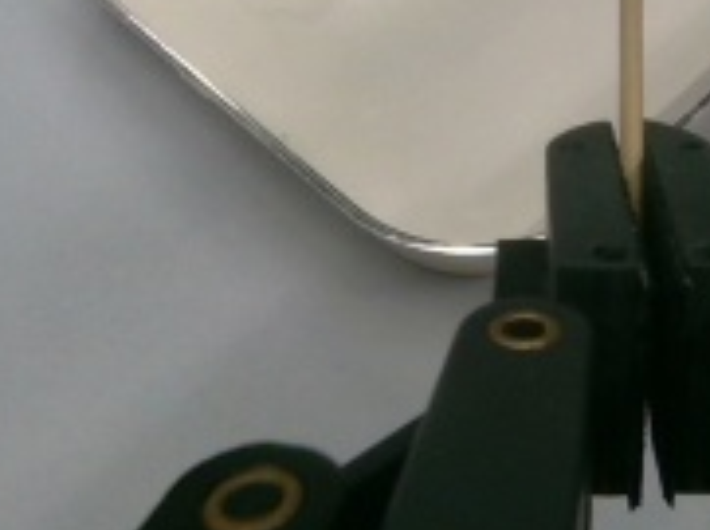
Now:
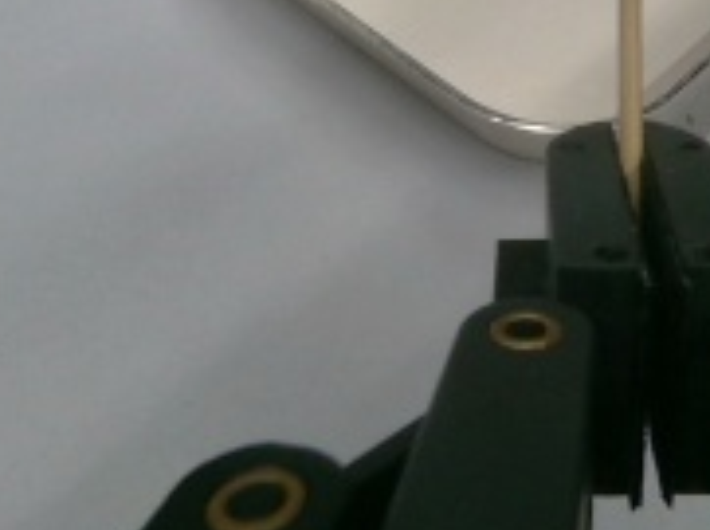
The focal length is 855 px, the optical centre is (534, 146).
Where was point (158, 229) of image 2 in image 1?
[19, 362]
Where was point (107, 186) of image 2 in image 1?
out of view
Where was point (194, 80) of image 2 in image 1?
[80, 181]
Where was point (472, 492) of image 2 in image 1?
on the gripper
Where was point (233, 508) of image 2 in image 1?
on the gripper
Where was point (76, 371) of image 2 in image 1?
out of view
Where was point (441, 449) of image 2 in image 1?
on the gripper
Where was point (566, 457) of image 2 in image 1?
on the gripper
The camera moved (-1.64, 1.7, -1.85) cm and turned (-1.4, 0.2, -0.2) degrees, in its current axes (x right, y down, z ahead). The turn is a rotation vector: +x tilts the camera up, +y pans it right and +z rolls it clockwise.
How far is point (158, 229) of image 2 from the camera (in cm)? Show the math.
In image 1: (19, 362)
Lens distortion: small
Without the rotation = (19, 362) rotated by (1.4, -0.2, 0.2) degrees = (17, 339)
Disparity in x = 17 - 158 = -141 px
Pixels from centre = 17 - 534 = -517 px
Depth = (focal length · move right - pixels from centre · move ahead) / disparity = (855 · (-1.64) - (-517) · (-1.85)) / (-141) = (-1402.2 - 956.45) / (-141) = -2358.65 / (-141) = 16.7 cm
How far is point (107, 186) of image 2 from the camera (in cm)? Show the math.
In image 1: out of view, so can't triangulate
Depth by eye ≈ 16.9 cm
